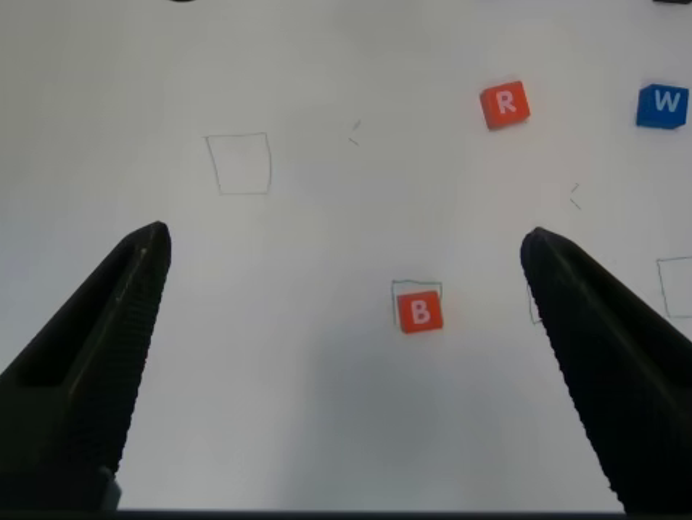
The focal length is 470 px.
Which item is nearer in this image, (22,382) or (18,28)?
(22,382)

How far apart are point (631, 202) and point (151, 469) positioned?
0.439 metres

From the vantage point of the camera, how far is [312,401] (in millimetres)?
370

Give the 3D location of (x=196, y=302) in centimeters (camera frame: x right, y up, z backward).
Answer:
(-12.0, -3.4, -36.5)

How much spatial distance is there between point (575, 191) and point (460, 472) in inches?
9.53

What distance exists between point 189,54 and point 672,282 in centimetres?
43.1

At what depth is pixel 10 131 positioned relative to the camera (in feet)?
1.170

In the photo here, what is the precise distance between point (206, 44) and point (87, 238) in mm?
185

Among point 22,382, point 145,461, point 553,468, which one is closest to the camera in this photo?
point 22,382

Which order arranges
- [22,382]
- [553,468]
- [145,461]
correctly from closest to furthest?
[22,382]
[145,461]
[553,468]

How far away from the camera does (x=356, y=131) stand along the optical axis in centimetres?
38.0

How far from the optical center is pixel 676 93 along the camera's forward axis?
0.385 m

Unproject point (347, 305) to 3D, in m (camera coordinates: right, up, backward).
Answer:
(0.000, -0.036, -0.375)

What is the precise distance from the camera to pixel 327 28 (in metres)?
0.380

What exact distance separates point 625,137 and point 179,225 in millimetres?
368

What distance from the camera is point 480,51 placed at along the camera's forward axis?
15.33 inches

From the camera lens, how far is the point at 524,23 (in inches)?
15.47

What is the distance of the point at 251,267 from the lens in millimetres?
370

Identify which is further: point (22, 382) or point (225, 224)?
point (225, 224)

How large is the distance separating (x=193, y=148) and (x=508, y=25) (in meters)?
0.275

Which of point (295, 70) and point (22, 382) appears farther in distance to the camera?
point (295, 70)

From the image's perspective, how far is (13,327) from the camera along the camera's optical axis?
351 millimetres

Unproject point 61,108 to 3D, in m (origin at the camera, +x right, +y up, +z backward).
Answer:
(-0.232, 0.124, -0.361)
